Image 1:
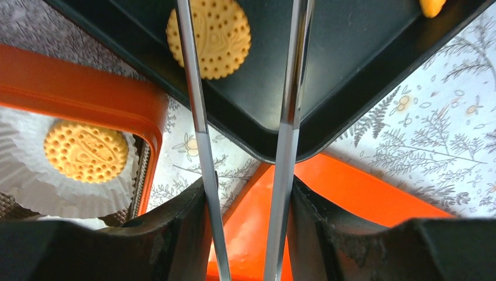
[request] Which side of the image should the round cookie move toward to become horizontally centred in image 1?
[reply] right
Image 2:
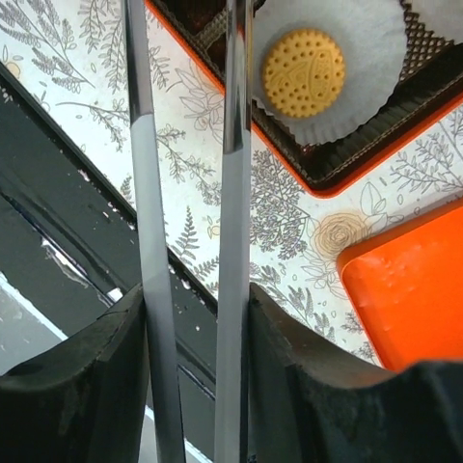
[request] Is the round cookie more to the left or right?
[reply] right
